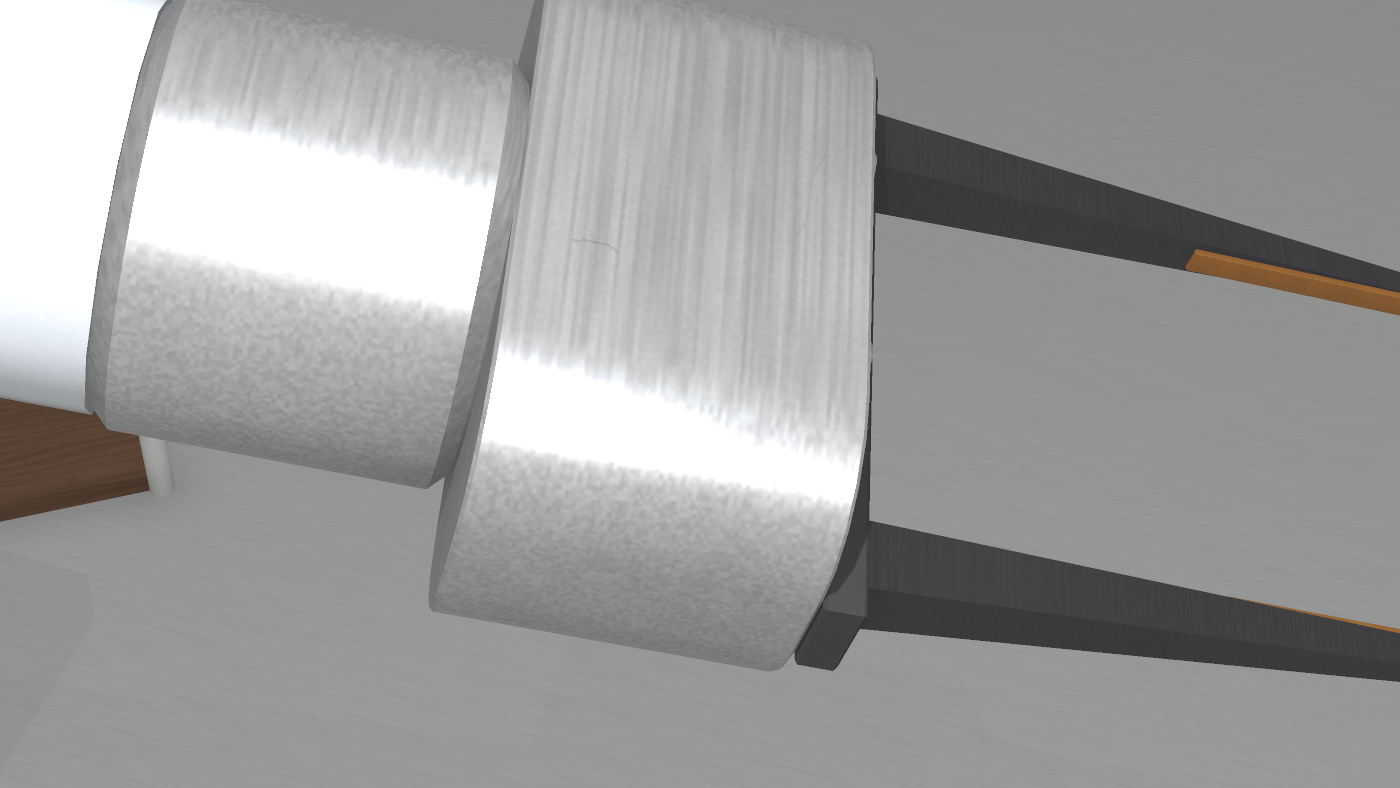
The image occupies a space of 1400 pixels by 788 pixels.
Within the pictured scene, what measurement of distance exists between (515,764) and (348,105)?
1274 mm

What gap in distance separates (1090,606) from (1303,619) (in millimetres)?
32

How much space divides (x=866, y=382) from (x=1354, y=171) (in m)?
1.78

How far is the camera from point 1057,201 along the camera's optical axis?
35.8 cm

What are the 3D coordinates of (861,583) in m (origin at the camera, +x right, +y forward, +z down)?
(0.021, 0.305, 0.025)

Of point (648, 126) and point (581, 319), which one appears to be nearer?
point (581, 319)

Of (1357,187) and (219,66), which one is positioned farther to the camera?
(1357,187)

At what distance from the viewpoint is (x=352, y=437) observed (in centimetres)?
30.8

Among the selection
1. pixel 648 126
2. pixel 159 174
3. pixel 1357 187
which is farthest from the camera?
pixel 1357 187

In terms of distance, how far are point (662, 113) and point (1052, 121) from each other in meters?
1.74

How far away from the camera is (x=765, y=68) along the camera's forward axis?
32.8 cm

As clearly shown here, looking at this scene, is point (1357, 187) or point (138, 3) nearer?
point (138, 3)

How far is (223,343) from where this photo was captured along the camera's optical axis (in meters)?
0.30

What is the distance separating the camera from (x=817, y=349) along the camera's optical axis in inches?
11.82

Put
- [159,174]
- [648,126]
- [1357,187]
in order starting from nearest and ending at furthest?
1. [159,174]
2. [648,126]
3. [1357,187]

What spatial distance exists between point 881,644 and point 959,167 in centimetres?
128.2

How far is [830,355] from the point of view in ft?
0.98

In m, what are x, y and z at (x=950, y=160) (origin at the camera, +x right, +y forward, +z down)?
(0.038, 0.357, -0.036)

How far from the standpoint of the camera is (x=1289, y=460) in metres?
1.75

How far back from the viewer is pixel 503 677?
1589mm

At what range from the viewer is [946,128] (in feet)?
6.58

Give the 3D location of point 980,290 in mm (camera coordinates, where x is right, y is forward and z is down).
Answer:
(223, 1867, -82)

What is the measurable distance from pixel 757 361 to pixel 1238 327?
160.7cm
